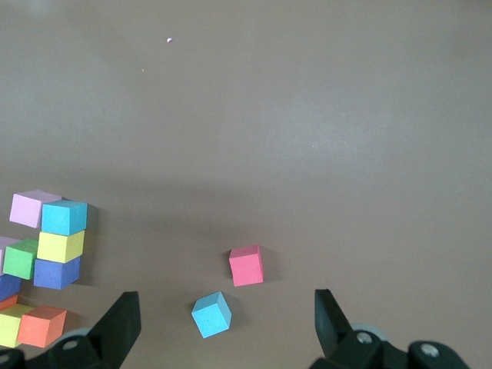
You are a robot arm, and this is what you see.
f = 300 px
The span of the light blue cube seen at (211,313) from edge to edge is 7.2 cm.
